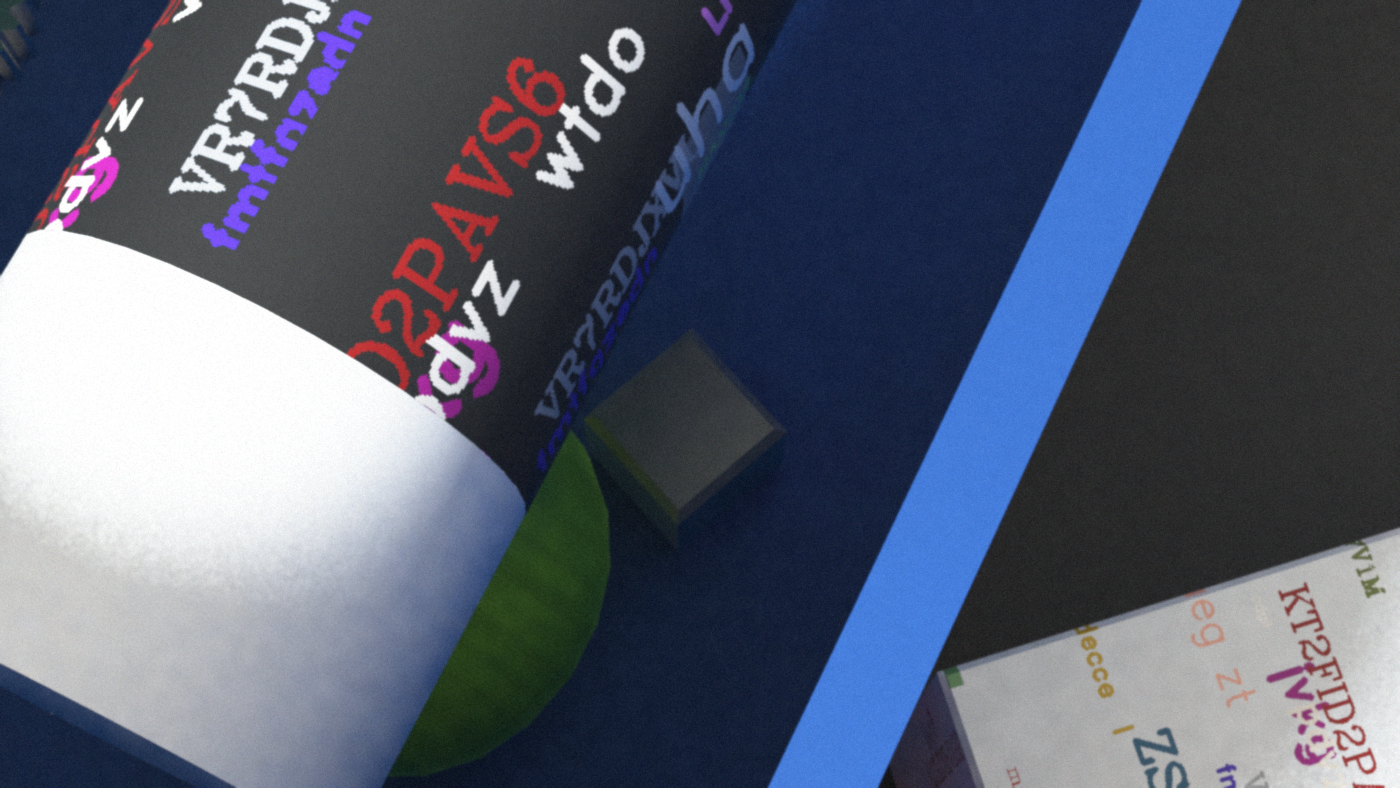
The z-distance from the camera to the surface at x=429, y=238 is 224 mm.
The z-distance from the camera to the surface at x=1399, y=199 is 355 mm.
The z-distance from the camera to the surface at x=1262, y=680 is 260 mm.
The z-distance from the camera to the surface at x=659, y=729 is 330 mm.
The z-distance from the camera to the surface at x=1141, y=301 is 351 mm.
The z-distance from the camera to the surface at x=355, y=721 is 225 mm.
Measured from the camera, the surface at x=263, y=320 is 219 mm away.
